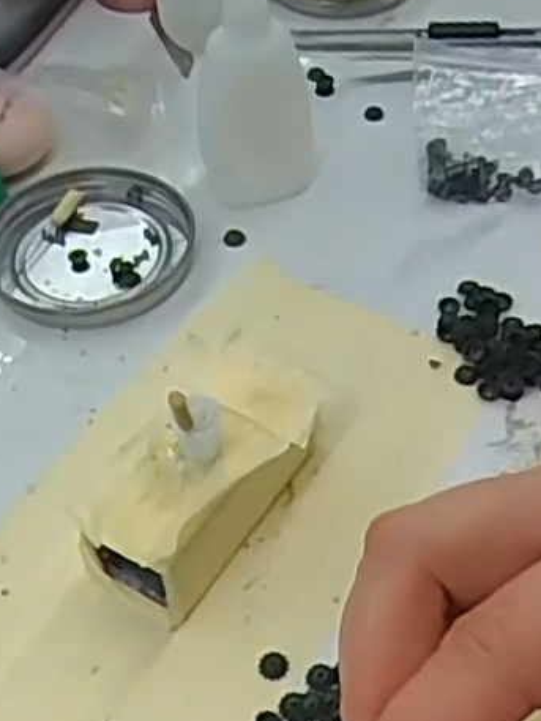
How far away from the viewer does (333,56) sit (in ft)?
1.541

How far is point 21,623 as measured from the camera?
11.44 inches

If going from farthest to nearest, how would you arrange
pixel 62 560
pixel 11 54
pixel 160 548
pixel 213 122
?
pixel 11 54 → pixel 213 122 → pixel 62 560 → pixel 160 548

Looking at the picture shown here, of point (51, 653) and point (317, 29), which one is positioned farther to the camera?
point (317, 29)

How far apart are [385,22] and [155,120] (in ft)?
0.459

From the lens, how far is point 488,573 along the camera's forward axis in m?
0.164

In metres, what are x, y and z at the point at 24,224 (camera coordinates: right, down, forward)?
(-0.096, -0.052, 0.406)

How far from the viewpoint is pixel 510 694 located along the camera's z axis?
0.477 ft

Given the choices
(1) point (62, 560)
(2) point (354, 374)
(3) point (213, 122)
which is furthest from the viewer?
(3) point (213, 122)

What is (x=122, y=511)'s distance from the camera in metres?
0.275

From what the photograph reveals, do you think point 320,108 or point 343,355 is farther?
point 320,108

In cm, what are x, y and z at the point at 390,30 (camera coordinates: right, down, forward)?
(5.6, -15.2, 48.6)

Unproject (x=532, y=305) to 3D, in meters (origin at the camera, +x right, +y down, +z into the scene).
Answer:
(0.095, -0.020, 0.363)

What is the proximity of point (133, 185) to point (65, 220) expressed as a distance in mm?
31

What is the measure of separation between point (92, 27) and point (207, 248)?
0.167 metres

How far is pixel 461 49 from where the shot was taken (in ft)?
1.515

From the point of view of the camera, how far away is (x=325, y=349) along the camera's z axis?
0.357m

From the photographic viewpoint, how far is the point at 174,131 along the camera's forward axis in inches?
16.34

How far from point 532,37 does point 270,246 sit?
17.1cm

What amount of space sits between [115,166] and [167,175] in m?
0.022

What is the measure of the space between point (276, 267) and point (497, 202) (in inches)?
3.74

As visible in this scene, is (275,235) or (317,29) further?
(317,29)

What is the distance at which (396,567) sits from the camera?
0.539 ft
